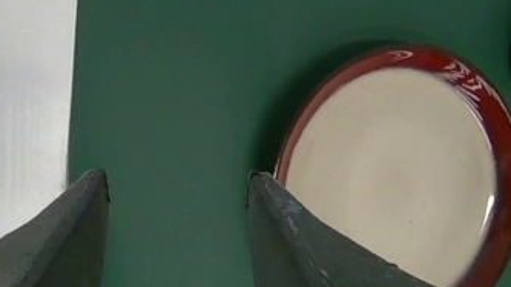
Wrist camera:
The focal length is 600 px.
To centre the plate at pixel (402, 152) in a zoomed-in view, which direction should the image itself be dragged, right or left? -> Left.
Assuming x increases rightward, does the plate at pixel (402, 152) have a smaller x-coordinate than the image's centre pixel? -> No.
